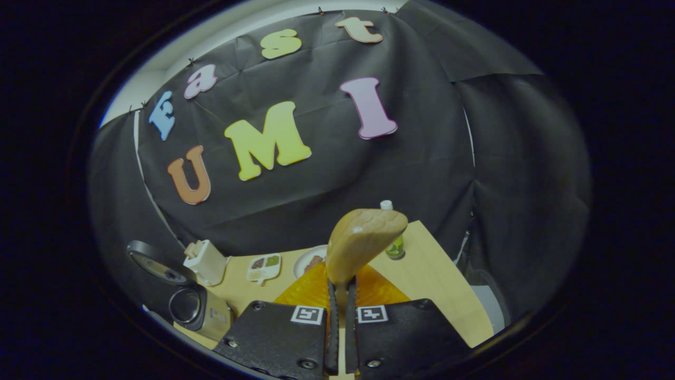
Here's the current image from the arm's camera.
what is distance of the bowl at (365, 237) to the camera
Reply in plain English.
In this image, the depth of the bowl at (365, 237) is roughly 7.9 cm.

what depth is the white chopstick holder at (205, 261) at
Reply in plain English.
The distance from the camera to the white chopstick holder at (205, 261) is 49.4 cm.

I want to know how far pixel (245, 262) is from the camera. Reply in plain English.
Along the camera's viewing axis, pixel (245, 262) is 64.8 cm out.

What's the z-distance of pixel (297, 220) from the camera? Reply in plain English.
Pixel (297, 220) lies at roughly 77.0 cm from the camera.

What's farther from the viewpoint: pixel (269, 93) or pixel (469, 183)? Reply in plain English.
As for pixel (269, 93) and pixel (469, 183), the farther away is pixel (469, 183).

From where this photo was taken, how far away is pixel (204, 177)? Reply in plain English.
From where the picture was taken, pixel (204, 177) is about 63.6 cm away.

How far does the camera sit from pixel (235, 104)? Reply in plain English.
The photo places pixel (235, 104) at a depth of 57.6 cm.

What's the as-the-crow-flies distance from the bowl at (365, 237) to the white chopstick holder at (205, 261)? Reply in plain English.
The direct distance between the bowl at (365, 237) and the white chopstick holder at (205, 261) works out to 76.1 cm.

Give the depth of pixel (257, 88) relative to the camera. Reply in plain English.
Pixel (257, 88) has a depth from the camera of 57.2 cm.

